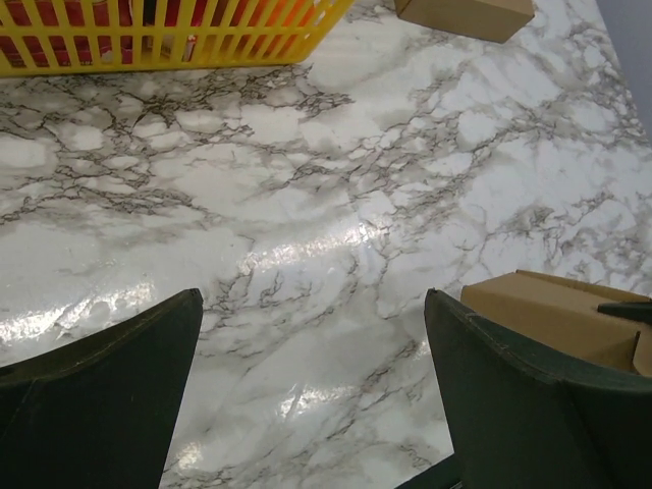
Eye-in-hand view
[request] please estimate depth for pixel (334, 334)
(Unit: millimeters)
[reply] 366
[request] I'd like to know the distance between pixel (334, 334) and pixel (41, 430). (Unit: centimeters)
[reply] 30.7
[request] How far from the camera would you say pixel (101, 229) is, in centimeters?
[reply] 30.6
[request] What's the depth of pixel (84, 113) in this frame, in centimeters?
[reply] 31.7
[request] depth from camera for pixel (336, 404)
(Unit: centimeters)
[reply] 35.4
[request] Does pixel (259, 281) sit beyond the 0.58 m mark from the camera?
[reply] no
